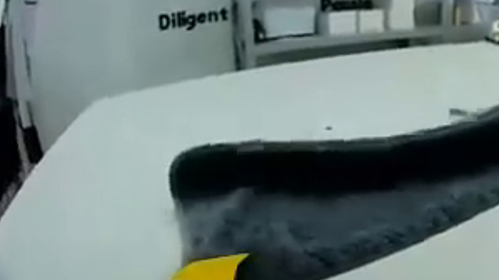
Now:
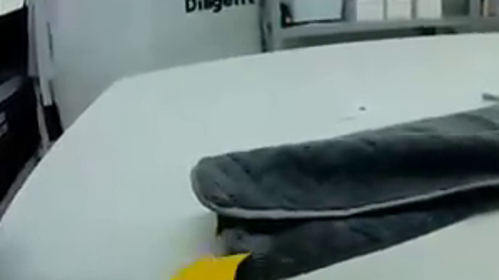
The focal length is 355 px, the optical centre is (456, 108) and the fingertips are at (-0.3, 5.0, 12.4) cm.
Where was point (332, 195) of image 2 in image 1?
[319, 206]
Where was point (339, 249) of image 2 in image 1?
[330, 261]
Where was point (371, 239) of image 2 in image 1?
[361, 250]
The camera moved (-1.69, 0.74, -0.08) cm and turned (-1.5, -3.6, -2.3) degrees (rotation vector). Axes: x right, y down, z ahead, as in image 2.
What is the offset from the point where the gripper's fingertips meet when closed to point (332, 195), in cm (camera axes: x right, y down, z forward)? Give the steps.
In image 1: (319, 206)
Lens distortion: too large to triangulate
Depth ≈ 21.9 cm
Right of the camera ≈ -8.2 cm
Down from the camera ≈ 5.8 cm
Offset = (right, down, depth) - fingertips = (-8.2, 5.8, 21.9) - (-0.3, 5.0, 12.4) = (-7.9, 0.8, 9.5) cm
Between the fingers? no
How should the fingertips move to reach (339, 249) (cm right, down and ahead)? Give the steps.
In image 1: (330, 261)
Lens distortion: too large to triangulate
Depth ≈ 18.8 cm
Right of the camera ≈ -6.9 cm
Down from the camera ≈ 8.3 cm
Offset = (right, down, depth) - fingertips = (-6.9, 8.3, 18.8) - (-0.3, 5.0, 12.4) = (-6.6, 3.3, 6.4) cm
Between the fingers? no
